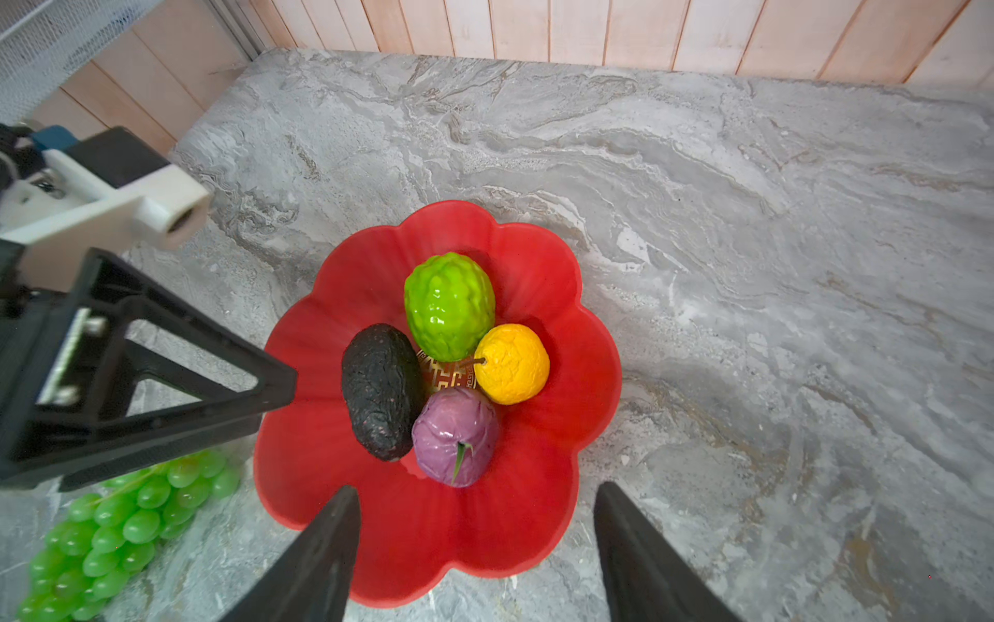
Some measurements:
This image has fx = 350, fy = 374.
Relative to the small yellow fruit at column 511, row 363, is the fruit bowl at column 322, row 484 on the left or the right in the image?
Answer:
Left
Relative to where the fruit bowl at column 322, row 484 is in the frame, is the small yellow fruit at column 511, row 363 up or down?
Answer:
Up
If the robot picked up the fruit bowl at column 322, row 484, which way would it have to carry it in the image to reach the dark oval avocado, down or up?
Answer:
Up
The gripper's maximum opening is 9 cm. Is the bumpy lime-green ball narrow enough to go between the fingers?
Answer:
Yep
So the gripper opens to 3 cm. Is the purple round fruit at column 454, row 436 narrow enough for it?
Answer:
Nope
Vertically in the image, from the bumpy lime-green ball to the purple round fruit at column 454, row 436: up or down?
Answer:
Down
